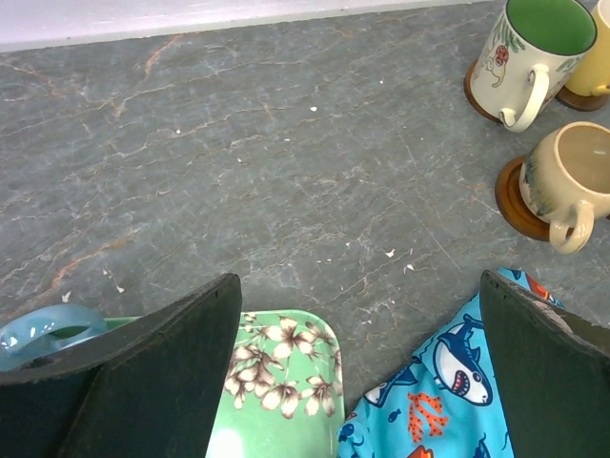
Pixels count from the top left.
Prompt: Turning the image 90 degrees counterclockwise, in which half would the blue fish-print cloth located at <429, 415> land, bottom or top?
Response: top

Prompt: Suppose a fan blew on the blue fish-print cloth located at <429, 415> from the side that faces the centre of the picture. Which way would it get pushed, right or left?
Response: right

